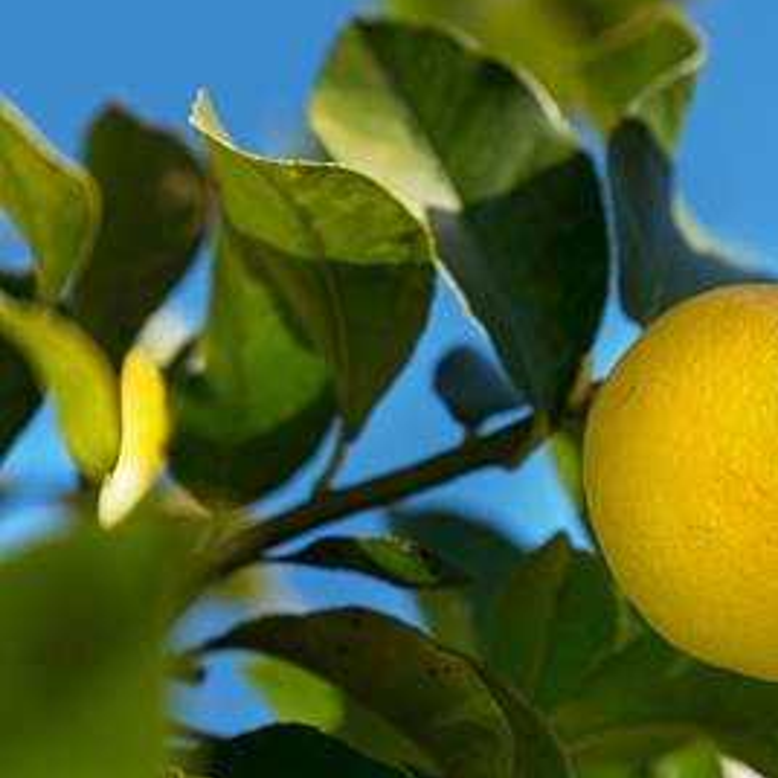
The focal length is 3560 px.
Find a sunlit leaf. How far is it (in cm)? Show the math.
Pixel: (477, 187)
Opposite edges: (364, 21), (587, 349)
Size in pixels = √((587 − 364)² + (349 − 21)²) = 397 px
Physical size ≈ 6.7 cm
Distance = focal length × physical size / size in pixels = 3560 × 6.7 / 397 = 60.1 cm
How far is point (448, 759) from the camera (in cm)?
57.0
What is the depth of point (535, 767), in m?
0.565
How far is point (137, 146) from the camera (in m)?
0.674
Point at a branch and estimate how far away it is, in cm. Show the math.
Pixel: (375, 494)
Opposite edges: (210, 558), (538, 431)
Size in pixels = √((538 − 210)² + (558 − 431)²) = 352 px
Physical size ≈ 5.9 cm
Distance = focal length × physical size / size in pixels = 3560 × 5.9 / 352 = 59.7 cm
